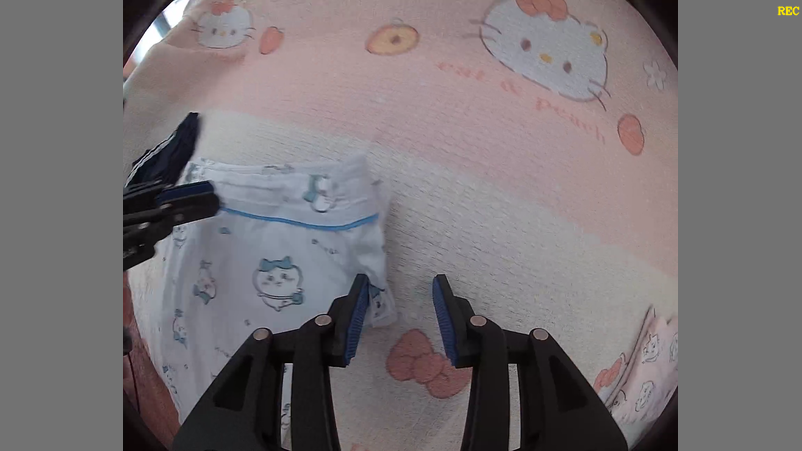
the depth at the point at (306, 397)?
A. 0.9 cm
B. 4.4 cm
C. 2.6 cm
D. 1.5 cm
B
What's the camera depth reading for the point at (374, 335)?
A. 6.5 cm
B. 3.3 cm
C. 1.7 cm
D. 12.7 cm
D
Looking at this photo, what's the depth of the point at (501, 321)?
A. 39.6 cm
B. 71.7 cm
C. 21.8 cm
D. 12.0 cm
D
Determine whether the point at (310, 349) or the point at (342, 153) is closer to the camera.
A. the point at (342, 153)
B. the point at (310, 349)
B
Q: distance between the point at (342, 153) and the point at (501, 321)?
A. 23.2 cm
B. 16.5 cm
B
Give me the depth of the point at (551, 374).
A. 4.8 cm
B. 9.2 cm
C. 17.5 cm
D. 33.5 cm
A
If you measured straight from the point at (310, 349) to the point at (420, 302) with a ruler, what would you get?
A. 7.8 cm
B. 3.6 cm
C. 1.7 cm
A
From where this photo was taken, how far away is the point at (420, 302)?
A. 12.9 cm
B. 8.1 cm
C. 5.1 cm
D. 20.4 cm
A
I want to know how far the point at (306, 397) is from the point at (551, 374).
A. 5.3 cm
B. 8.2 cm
B
